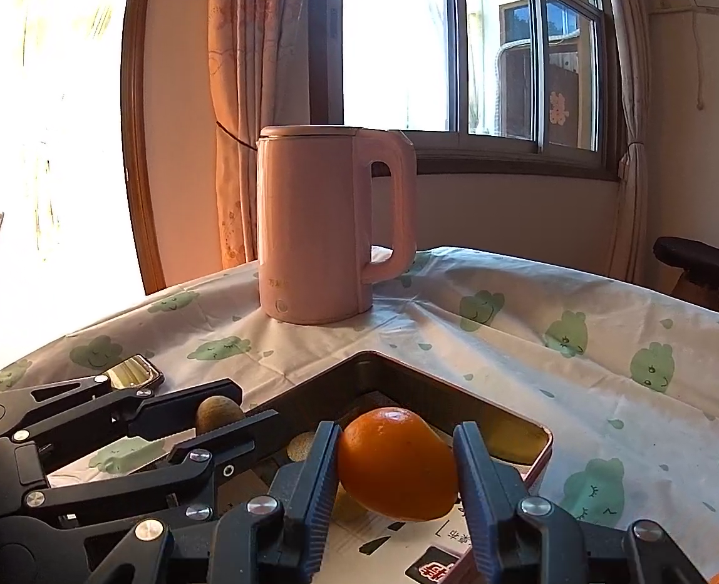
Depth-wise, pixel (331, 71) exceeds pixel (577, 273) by 68.1 cm.
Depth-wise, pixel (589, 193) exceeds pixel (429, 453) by 163.4 cm.
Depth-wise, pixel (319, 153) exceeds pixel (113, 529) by 29.3 cm.
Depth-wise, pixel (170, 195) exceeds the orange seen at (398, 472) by 85.3 cm.
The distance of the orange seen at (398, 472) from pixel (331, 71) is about 120.6 cm.
